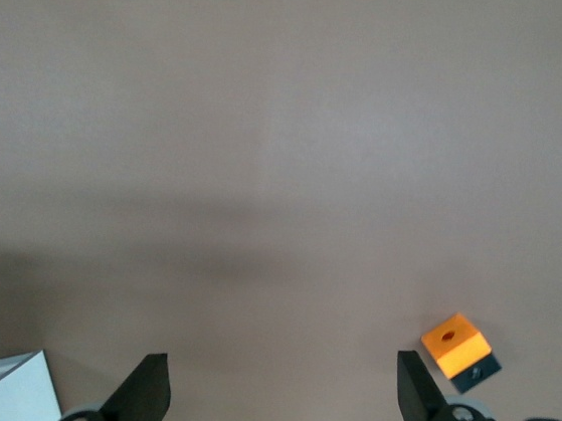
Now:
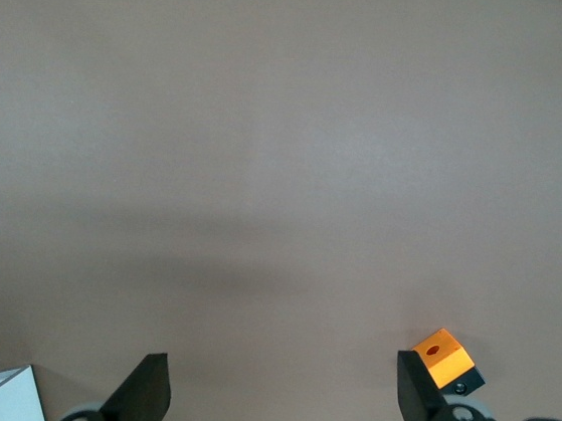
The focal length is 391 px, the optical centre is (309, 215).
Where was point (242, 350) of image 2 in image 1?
[254, 335]
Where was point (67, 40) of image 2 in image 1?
[70, 16]
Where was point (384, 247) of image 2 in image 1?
[399, 231]
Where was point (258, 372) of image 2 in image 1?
[271, 357]
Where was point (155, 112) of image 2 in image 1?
[163, 91]
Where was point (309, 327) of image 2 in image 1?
[322, 312]
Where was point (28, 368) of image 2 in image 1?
[40, 352]
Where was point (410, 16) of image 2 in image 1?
out of view
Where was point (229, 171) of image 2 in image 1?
[240, 153]
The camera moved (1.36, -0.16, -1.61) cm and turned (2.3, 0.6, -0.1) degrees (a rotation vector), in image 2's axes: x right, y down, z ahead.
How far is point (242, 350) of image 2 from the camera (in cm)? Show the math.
Same point in image 1: (254, 335)
Lens distortion: small
With the camera's turn undone = (254, 335) rotated by (-2.3, -0.6, 0.1) degrees = (249, 352)
Disparity in x = 249 - 242 = 7 px, too small to triangulate
Depth: about 60.8 cm
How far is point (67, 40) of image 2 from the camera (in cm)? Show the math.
Same point in image 1: (70, 16)
Lens distortion: small
With the camera's turn undone = (70, 16) rotated by (-2.3, -0.6, 0.1) degrees = (69, 34)
Disparity in y = 34 - 40 = -6 px, too small to triangulate
Depth: about 56.0 cm
